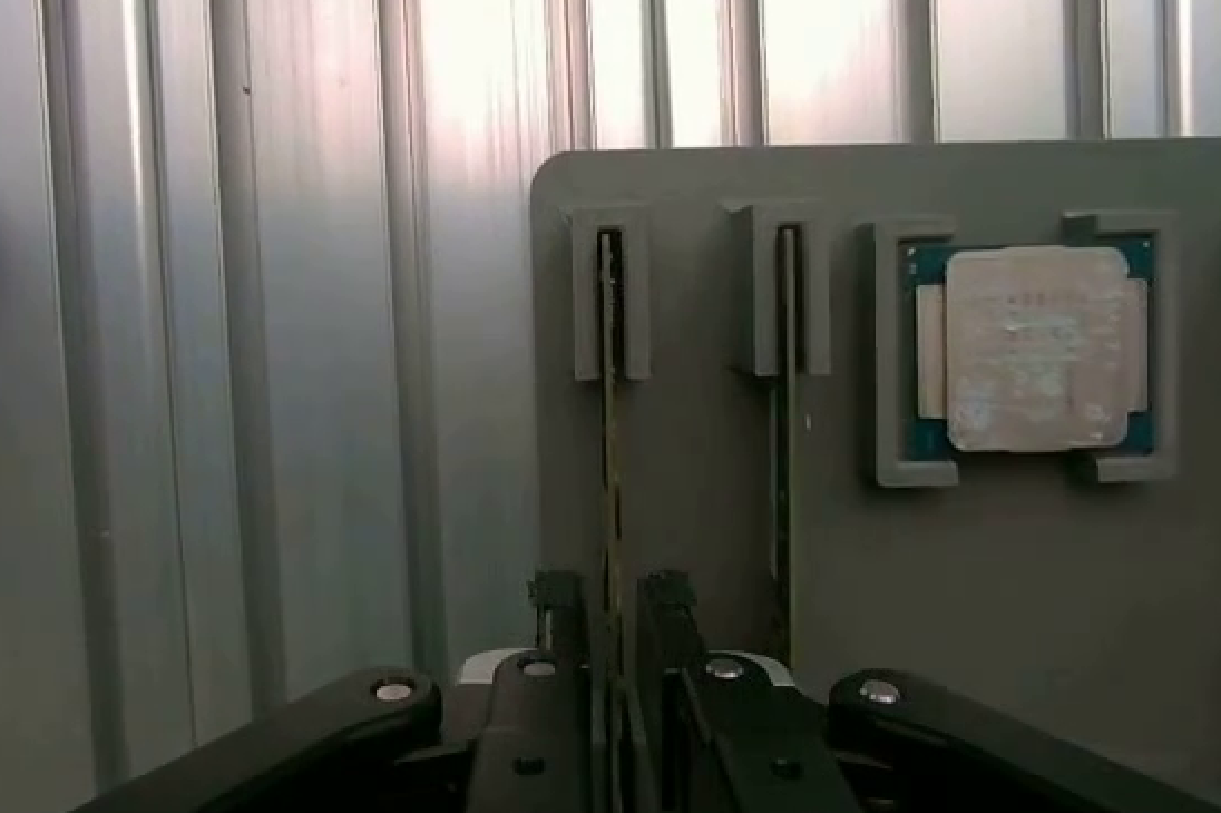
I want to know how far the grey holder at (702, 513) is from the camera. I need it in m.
Roughly 0.199 m

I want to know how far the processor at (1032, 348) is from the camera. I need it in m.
Roughly 0.183 m

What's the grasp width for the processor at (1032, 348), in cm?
Roughly 4.8 cm

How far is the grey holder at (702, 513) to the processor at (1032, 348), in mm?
Roughly 78 mm

